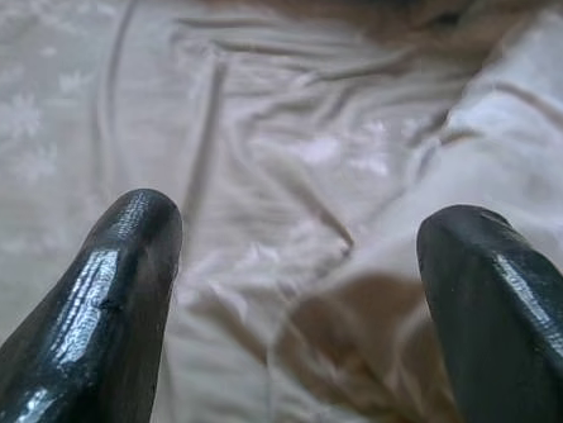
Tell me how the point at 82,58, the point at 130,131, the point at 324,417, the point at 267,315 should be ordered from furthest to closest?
the point at 82,58 > the point at 130,131 > the point at 267,315 > the point at 324,417

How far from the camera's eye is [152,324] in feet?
0.260

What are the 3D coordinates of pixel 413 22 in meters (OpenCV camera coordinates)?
(0.211, -0.306, 0.816)

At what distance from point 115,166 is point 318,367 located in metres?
0.328

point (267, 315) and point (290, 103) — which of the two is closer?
point (267, 315)

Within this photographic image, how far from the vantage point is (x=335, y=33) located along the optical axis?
79.4 cm

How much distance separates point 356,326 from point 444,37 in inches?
22.90

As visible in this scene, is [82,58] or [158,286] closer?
[158,286]

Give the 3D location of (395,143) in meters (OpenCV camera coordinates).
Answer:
(0.136, -0.082, 0.617)

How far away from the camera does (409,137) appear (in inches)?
24.61

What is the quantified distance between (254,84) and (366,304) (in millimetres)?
417

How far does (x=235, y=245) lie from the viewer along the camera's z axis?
49.0 cm

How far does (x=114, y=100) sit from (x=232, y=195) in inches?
9.40

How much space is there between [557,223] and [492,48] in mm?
468

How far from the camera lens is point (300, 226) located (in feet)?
1.679

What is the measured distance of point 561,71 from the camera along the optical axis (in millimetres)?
552

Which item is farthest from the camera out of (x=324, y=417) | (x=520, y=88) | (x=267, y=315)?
(x=520, y=88)

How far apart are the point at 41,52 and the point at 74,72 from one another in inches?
3.32

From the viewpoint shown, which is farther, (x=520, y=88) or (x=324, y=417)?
(x=520, y=88)

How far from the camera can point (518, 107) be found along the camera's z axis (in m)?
0.514

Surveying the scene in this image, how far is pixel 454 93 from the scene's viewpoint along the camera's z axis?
0.691 meters

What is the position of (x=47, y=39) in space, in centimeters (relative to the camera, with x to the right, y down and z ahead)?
(-36.3, -26.5, 75.8)

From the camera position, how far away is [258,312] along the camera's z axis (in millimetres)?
428
